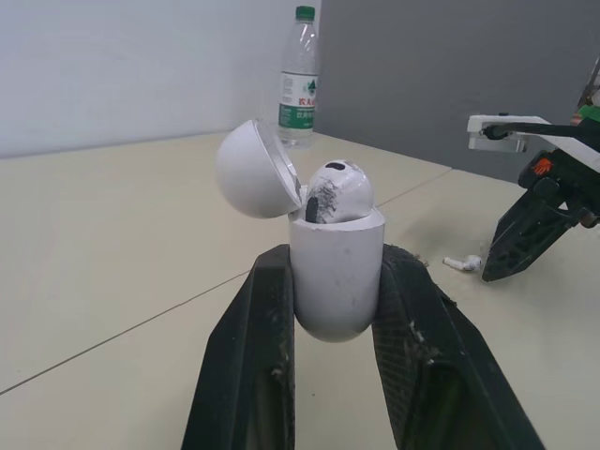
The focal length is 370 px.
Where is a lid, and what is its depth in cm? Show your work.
Position in the image: (257, 178)
Endpoints: (233, 131), (276, 216)
Apparent size = sqrt((276 - 233)**2 + (216 - 131)**2) = 95 px
Real size ~ 2.0 cm
Depth = focal length * real size / apparent size = 370 * 2.0 / 95 = 7.8 cm
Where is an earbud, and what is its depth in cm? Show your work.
Position in the image: (340, 191)
Endpoints: (307, 192), (372, 192)
Apparent size = 372 - 307 = 65 px
Real size ~ 1.3 cm
Depth = focal length * real size / apparent size = 370 * 1.3 / 65 = 7.4 cm
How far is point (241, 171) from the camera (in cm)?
7.5
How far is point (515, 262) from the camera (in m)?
0.28
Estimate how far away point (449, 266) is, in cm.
33.4
